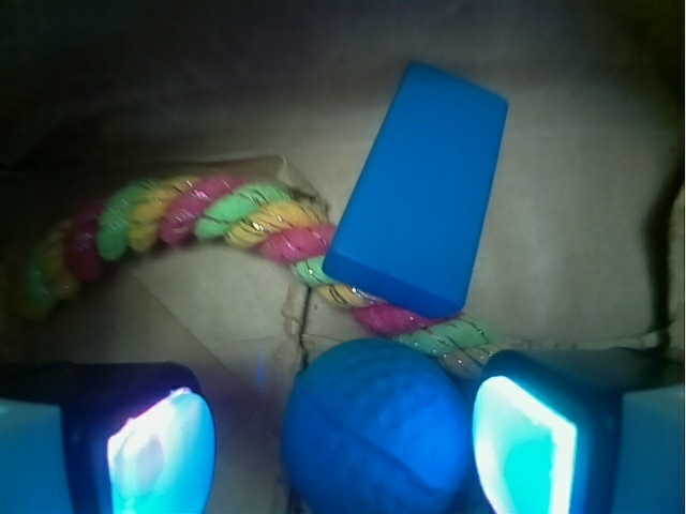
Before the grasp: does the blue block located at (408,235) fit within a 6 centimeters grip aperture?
yes
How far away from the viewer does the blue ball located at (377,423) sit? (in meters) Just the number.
0.061
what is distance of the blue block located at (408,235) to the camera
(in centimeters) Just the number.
7.3
